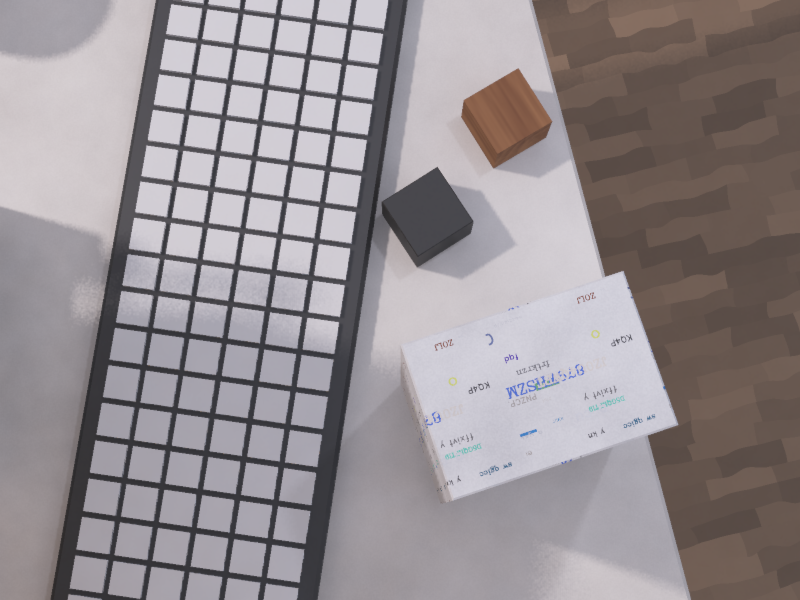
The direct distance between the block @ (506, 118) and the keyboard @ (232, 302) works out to 166 millimetres.
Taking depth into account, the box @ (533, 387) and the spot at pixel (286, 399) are 196 millimetres apart.
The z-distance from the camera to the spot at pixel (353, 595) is 744 millimetres.
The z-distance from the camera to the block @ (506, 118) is 746 millimetres.
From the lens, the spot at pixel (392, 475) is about 753 millimetres away.
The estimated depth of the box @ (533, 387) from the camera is 579 millimetres.
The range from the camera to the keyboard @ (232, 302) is 751 millimetres.
